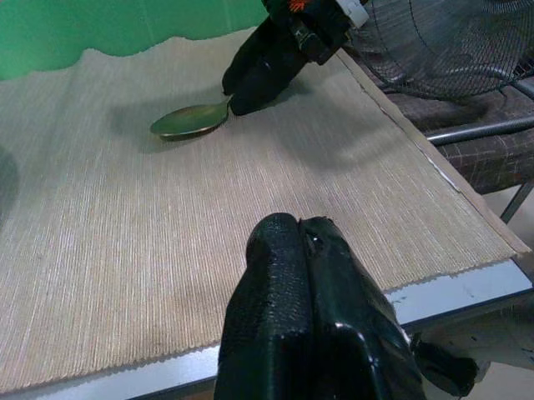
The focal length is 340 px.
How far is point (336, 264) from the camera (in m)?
0.069
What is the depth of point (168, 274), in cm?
17.0
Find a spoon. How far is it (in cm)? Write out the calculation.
Location: (186, 122)
Edge pixels: (152, 132), (228, 111)
Apparent size = √((228 - 152)² + (132 - 111)²) = 79 px
Physical size ≈ 5.6 cm
Distance = focal length · physical size / apparent size = 340 · 5.6 / 79 = 24.1 cm
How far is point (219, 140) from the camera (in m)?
0.237
